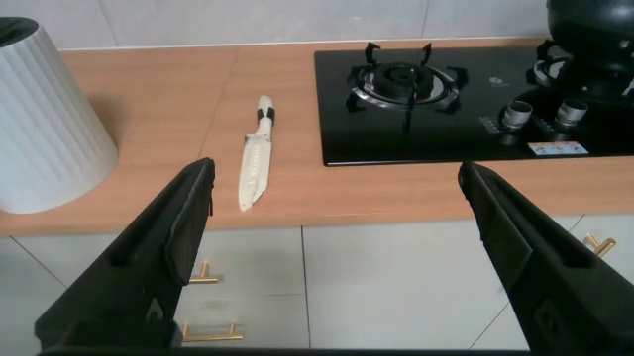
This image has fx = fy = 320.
What's the z-distance of the holder @ 45,119 from the camera, in millimetres?
Approximately 362 millimetres.
Has the knife @ 256,158 got more than 1000 millimetres of space between it and the camera? (yes/no)
No
How far is the spot at 297,133 from where the picture was taken, in millimetres?
Around 534 millimetres.
which of the spot at 329,333 and the spot at 418,234 does the camera see from farther away
Looks like the spot at 329,333.
